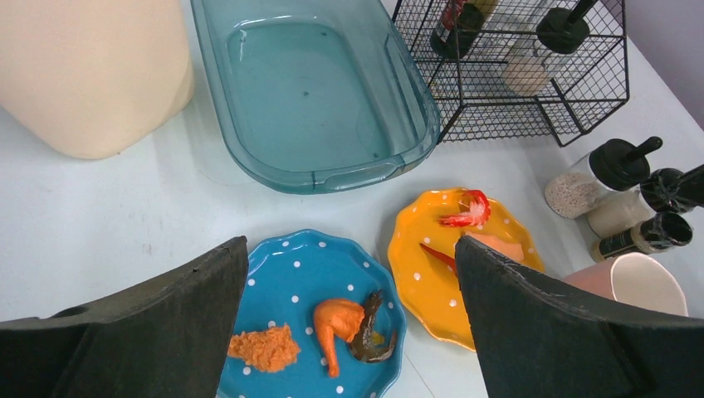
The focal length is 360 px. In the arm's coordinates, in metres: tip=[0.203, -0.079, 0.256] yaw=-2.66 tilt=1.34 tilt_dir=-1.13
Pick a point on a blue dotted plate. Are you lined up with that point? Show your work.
Blue dotted plate: pixel (311, 267)
Spot straight below the gripper: (309, 325)
Offset right in the picture: about -0.001 m
Offset up in the picture: about 0.061 m
Picture right, in the arm's axes = (cos(yaw), sin(yaw)) = (cos(-2.66), sin(-2.66)) = (-0.886, -0.463)
Picture up, in the arm's axes = (-sin(yaw), cos(yaw)) = (0.463, -0.886)
Move = offset right * picture right + offset up * picture up = -0.001 * (-0.886, -0.463) + 0.061 * (0.463, -0.886) = (0.029, -0.054) m
New position = tip + move = (0.203, -0.079) + (0.029, -0.054) = (0.232, -0.133) m
Distance to move = sqrt(0.029^2 + (-0.054)^2) = 0.061 m
Lined up (within 0.02 m)? 0.061 >= 0.02, so no
